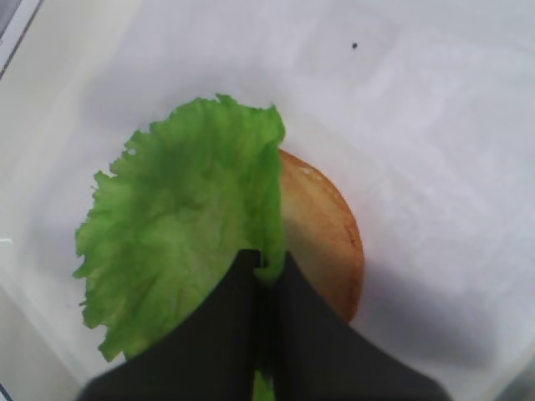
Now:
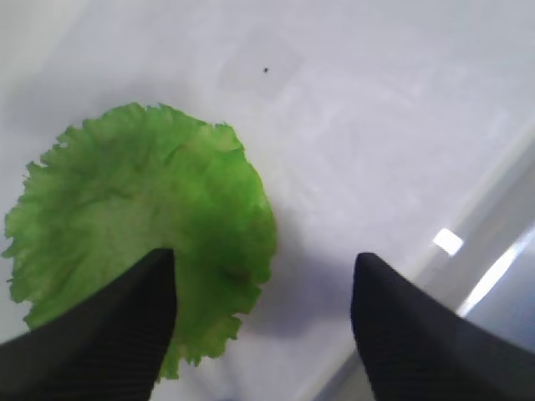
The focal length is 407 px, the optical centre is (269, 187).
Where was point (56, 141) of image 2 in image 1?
[124, 148]
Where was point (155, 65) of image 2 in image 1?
[223, 54]
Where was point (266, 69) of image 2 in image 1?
[354, 45]
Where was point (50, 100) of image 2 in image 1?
[118, 104]
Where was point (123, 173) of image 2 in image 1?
[193, 181]
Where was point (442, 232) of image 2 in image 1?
out of view
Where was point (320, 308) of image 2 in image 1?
[437, 342]
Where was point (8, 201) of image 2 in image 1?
[84, 213]
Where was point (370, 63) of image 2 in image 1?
[496, 21]
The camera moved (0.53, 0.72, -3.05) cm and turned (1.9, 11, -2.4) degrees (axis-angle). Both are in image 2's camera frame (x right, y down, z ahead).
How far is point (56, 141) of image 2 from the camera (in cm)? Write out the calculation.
Match in image 1: (124, 148)
Lens distortion: small
With the camera's turn undone = (124, 148) rotated by (-1.9, -11, 2.4) degrees = (31, 150)
Shift in x = 31 − 56 = -25 px
Pixels from centre = 31 − 269 = -238 px
Depth = (focal length × move right − pixels from centre × move ahead) ÷ shift = (407 × 0.53 − (-238) × (-3.05)) ÷ (-25) = (215.71 − 725.9) ÷ (-25) = -510.19 ÷ (-25) = 20.4 cm
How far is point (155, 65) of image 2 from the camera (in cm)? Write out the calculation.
Match in image 1: (223, 54)
Lens distortion: small
With the camera's turn undone = (223, 54) rotated by (-1.9, -11, 2.4) degrees = (148, 60)
Shift in x = 148 − 155 = -7 px, too small to triangulate
Depth by eye ≈ 19.8 cm
